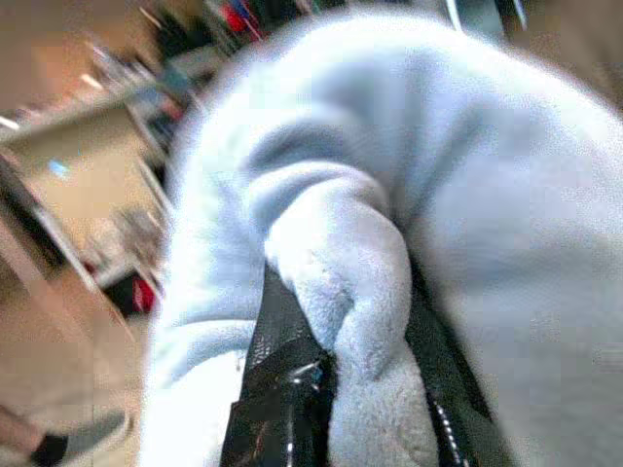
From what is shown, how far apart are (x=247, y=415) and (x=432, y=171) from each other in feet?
0.196

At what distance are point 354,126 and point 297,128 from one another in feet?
0.043

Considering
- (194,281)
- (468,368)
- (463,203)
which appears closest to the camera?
(468,368)

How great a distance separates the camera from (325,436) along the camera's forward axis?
0.053 meters

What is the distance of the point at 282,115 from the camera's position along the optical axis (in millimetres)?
88

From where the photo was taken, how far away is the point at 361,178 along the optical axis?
2.93 inches

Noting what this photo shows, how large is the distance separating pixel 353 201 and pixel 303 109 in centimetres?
3.2

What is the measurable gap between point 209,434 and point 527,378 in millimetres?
62

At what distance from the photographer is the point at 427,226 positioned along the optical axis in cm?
8.4

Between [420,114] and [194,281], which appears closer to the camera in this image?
[420,114]

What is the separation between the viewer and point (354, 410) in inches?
2.10

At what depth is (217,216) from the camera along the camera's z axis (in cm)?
10.2

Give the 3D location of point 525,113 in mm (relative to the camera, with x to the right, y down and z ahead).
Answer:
(44, -25, 82)

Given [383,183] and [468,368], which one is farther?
[383,183]

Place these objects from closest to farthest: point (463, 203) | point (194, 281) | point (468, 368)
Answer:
1. point (468, 368)
2. point (463, 203)
3. point (194, 281)

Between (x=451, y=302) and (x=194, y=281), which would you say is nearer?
(x=451, y=302)

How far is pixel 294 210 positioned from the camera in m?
0.071

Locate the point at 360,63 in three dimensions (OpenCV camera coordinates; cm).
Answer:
(1.1, -3.8, 8.8)

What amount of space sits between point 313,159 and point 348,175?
0.013 metres

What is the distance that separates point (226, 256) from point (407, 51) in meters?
0.065

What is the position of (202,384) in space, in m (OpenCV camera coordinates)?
(-0.025, 0.035, 0.090)

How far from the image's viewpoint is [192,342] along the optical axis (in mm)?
98

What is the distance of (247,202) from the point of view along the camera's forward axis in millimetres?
91
